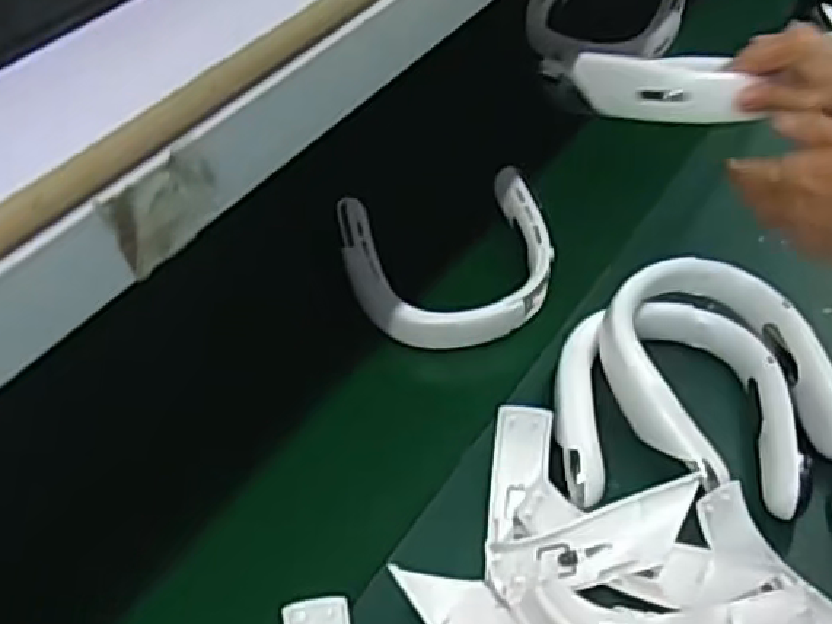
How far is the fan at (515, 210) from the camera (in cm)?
90.2
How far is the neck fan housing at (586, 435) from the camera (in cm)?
75.8
